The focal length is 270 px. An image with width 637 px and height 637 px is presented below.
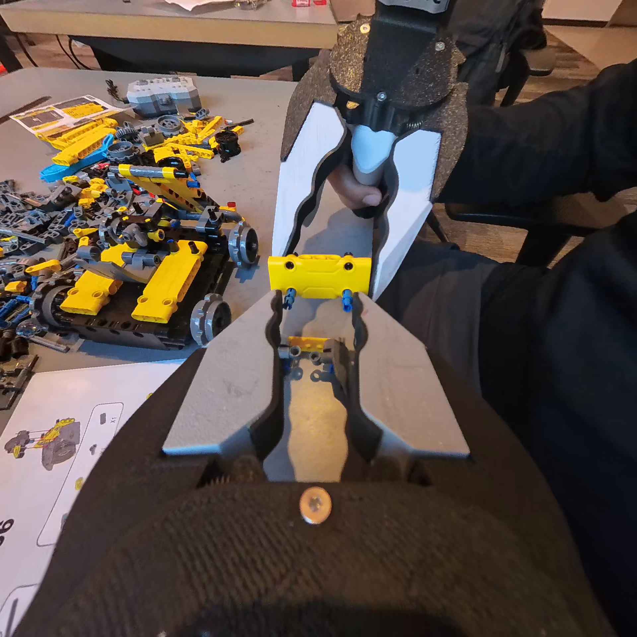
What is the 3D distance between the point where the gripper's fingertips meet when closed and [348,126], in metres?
0.115

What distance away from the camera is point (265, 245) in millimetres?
264

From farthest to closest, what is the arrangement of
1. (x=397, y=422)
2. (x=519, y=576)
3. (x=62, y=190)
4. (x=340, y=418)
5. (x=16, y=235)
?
(x=62, y=190) > (x=16, y=235) > (x=340, y=418) > (x=397, y=422) > (x=519, y=576)

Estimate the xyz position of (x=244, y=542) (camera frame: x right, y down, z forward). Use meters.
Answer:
(-0.012, 0.038, 0.045)

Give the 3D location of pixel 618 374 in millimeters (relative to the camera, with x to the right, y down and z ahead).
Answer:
(181, 34, 161)

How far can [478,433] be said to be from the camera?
66mm

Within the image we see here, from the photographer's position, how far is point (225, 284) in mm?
235

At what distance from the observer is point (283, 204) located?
0.505ft

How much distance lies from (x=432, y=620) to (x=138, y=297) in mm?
200

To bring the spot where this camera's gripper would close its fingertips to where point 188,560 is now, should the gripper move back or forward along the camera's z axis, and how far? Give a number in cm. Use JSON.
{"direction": "back", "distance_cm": 10.9}

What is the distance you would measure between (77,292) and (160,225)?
0.283 ft

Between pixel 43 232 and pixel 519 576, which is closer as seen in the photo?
pixel 519 576

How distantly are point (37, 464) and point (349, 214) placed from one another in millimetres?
312

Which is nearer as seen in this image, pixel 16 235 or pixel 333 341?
pixel 333 341

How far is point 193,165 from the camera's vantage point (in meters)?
0.335

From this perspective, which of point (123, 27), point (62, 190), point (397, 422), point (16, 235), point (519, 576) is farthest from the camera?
point (123, 27)

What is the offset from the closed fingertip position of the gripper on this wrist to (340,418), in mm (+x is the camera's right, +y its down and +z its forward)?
(14, 79, 19)

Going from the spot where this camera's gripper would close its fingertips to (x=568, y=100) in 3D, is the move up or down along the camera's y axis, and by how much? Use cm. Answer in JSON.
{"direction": "up", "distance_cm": 20.0}

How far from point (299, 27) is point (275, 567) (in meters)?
0.704

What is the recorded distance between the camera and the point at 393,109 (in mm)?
153

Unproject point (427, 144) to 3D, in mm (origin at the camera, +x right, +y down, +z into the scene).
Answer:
(61, -98, 150)

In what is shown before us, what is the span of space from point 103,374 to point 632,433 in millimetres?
327

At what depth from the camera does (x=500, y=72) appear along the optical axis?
2.437 ft

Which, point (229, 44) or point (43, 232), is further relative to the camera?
point (229, 44)

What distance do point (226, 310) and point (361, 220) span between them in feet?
0.581

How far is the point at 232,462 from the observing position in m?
0.064

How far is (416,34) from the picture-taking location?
0.151 metres
